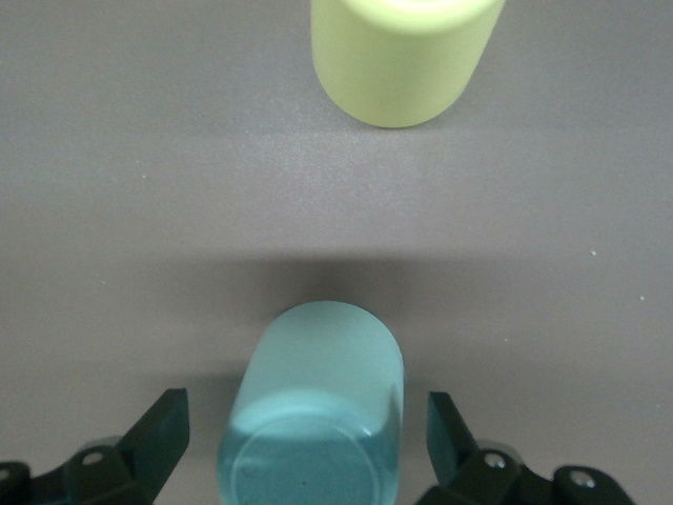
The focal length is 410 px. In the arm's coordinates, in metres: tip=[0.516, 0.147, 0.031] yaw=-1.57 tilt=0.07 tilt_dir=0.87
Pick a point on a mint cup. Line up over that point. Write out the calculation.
Mint cup: pixel (315, 405)
Going straight down, the gripper lands at: (312, 402)
Offset right in the picture ≈ 0.006 m
Offset up in the picture ≈ 0.020 m
Picture right, in the arm's axes = (cos(yaw), sin(yaw)) = (cos(-1.57), sin(-1.57)) = (0.001, -1.000)
Picture up, in the arm's axes = (-sin(yaw), cos(yaw)) = (1.000, 0.001)
Move = offset right · picture right + offset up · picture up = 0.006 · (0.001, -1.000) + 0.020 · (1.000, 0.001) = (0.020, -0.006) m
Goal = tip + move = (0.516, 0.147) + (0.020, -0.006) = (0.536, 0.141) m
Distance to move = √(0.020² + (-0.006)²) = 0.021 m
Lined up to begin with (within 0.02 m)? 0.021 ≥ 0.02, so no
